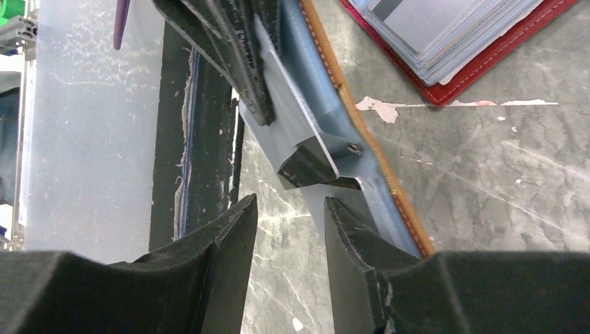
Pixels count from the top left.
> Left or right of the gripper: the red wallet? Tell me briefly.
right
> Robot self-check: advance 100 mm in gripper direction; still short of the red wallet?
no
